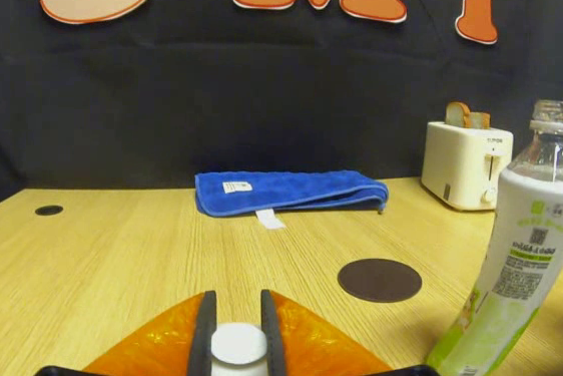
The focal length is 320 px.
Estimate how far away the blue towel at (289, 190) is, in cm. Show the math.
Actual span ≈ 34.9 cm
Edges: (197, 195), (386, 186)
Span in pixels = √((386 − 197)² + (195 − 186)²) = 189 px
Distance from the camera = focal length × actual span / span in pixels = 320 × 34.9 / 189 = 59.1 cm
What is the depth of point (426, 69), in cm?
57.4
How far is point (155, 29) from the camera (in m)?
0.544
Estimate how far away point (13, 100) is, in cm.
54.4
